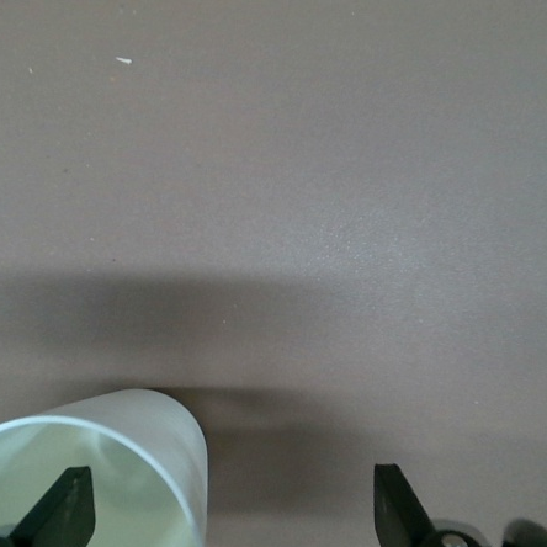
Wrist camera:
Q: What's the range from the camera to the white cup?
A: 0.121 m
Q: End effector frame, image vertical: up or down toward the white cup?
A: up
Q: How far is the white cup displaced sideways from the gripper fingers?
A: left 0.021 m
